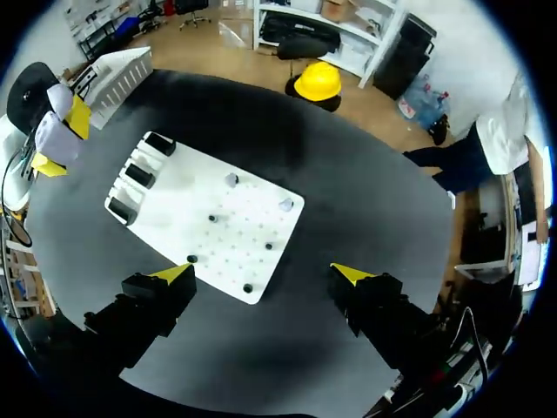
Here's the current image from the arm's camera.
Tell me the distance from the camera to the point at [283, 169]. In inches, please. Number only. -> 10.6
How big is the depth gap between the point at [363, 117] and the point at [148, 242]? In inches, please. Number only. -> 40.9
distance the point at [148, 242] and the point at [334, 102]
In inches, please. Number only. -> 39.2
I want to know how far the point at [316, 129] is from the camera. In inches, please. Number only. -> 11.6
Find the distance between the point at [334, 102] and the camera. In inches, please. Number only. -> 32.6
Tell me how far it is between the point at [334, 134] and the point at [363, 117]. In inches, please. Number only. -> 51.5
